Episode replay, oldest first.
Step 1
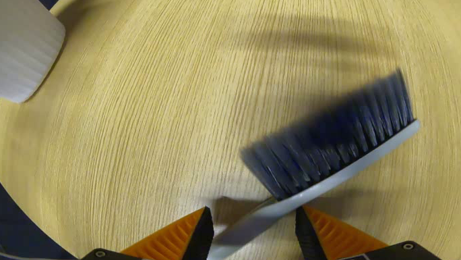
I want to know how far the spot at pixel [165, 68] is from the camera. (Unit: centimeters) 18.6 cm.
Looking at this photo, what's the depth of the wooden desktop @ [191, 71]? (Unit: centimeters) 18.0 cm.
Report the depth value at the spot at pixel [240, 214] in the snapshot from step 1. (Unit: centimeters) 14.9 cm.
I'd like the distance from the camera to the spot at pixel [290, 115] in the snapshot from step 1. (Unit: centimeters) 15.8 cm.
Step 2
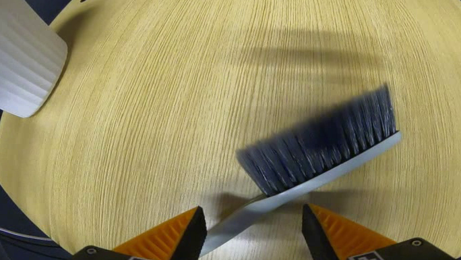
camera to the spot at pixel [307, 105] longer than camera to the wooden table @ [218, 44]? No.
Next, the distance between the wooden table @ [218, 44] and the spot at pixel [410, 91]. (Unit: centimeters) 20.2 cm.
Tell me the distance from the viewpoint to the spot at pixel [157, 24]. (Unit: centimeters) 23.9 cm.
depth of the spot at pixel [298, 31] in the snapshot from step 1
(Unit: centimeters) 17.3 cm.
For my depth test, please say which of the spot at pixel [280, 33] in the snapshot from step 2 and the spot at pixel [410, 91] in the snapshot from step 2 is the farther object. The spot at pixel [280, 33] in the snapshot from step 2.
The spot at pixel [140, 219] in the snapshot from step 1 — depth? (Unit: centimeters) 15.9 cm.
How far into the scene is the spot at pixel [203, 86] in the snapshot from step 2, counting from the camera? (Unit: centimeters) 19.4 cm.
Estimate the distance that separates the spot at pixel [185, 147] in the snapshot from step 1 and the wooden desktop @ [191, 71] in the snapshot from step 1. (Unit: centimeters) 7.5 cm.
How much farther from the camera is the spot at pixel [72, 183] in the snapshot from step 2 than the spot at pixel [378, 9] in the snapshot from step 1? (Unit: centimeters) 4.2 cm.
